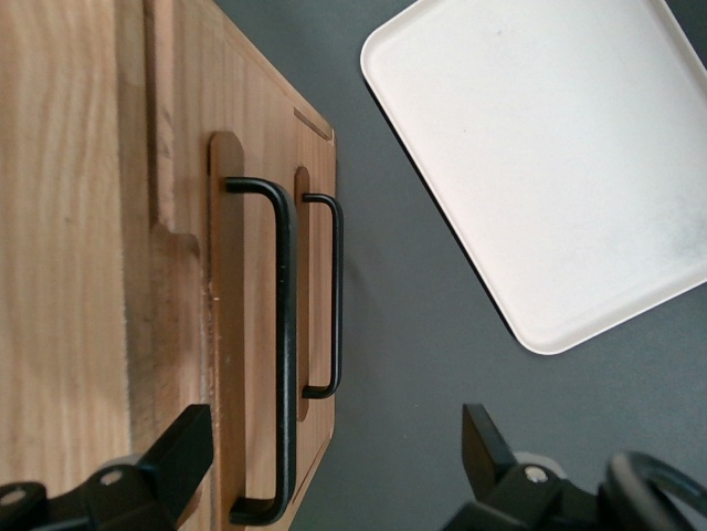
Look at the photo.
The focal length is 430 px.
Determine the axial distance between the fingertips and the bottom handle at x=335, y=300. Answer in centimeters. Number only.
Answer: 19.3
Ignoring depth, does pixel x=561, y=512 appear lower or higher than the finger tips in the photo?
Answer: lower
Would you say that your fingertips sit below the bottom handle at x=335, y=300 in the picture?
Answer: yes
